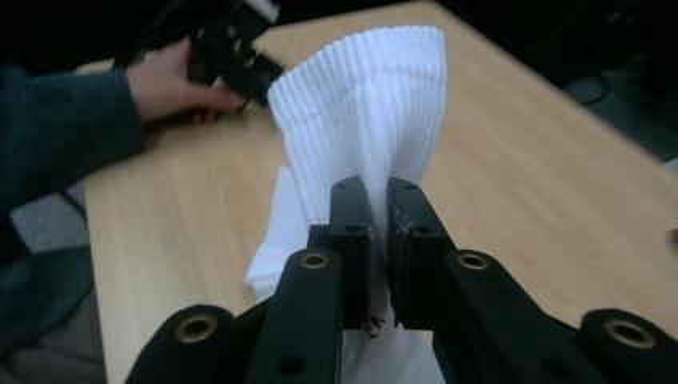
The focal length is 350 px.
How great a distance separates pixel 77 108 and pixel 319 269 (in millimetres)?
342

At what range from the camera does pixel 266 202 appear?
1.116 ft

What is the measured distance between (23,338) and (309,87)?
367mm

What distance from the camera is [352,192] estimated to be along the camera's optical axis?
0.097m

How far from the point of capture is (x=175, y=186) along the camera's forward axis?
1.128 ft

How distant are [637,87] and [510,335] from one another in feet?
6.539

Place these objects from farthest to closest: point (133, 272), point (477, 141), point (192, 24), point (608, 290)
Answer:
point (477, 141) → point (192, 24) → point (608, 290) → point (133, 272)

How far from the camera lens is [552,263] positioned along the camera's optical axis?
0.321 metres

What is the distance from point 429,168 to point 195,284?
0.851 ft

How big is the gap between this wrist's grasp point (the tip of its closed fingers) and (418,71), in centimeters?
5.8

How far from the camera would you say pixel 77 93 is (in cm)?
30.7

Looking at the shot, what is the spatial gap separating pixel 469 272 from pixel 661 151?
1725 millimetres

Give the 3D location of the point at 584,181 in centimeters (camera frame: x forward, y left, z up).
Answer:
(38.8, -27.7, 1.1)

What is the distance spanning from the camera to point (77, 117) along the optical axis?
30.7 cm

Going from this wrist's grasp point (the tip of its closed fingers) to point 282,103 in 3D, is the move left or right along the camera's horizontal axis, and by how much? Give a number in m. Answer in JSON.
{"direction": "left", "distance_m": 0.032}

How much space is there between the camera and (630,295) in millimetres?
307

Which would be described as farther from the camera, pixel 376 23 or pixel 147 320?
pixel 376 23

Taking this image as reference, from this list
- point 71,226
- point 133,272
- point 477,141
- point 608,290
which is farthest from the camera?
point 71,226

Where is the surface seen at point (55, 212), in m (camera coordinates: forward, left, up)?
(1.073, 0.881, -0.064)

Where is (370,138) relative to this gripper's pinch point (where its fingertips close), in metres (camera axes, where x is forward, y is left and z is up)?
(0.003, -0.002, 0.024)

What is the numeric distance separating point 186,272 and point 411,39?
255mm

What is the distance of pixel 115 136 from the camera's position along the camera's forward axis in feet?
1.090

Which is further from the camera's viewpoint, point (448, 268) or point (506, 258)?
point (506, 258)

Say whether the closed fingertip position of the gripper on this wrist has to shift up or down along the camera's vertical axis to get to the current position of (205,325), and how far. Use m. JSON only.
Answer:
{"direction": "down", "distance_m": 0.016}

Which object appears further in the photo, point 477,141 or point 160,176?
point 477,141

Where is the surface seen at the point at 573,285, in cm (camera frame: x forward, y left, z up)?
(30.9, -21.1, -8.4)

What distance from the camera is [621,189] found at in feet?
1.261
